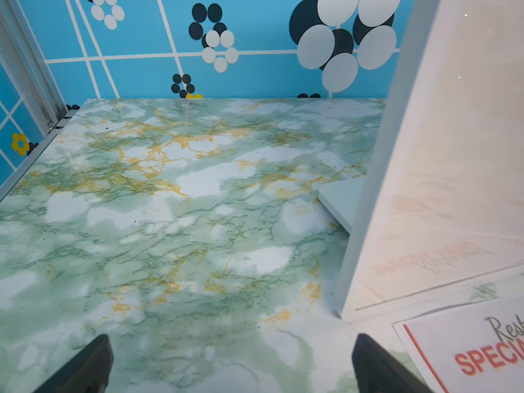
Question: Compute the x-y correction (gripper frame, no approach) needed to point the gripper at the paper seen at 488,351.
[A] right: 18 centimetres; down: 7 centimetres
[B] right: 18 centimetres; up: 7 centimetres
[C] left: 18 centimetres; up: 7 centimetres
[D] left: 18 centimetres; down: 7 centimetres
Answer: A

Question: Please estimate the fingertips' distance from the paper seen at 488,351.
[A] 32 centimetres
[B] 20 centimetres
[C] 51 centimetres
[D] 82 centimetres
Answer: B

